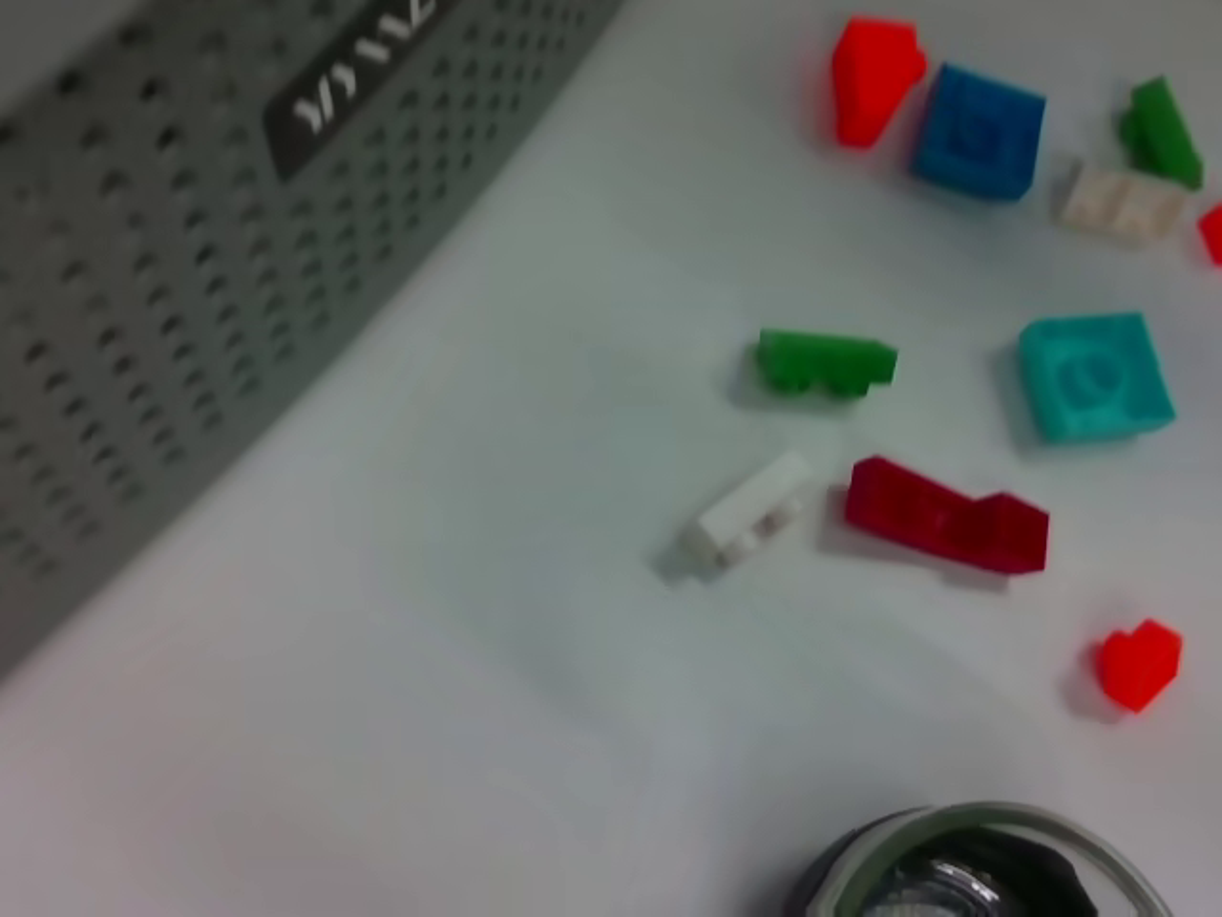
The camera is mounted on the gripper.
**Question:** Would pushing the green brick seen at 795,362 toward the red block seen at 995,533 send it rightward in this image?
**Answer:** yes

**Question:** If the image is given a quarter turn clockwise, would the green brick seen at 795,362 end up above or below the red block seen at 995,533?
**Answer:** above

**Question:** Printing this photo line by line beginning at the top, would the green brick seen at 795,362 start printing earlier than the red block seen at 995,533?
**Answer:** yes

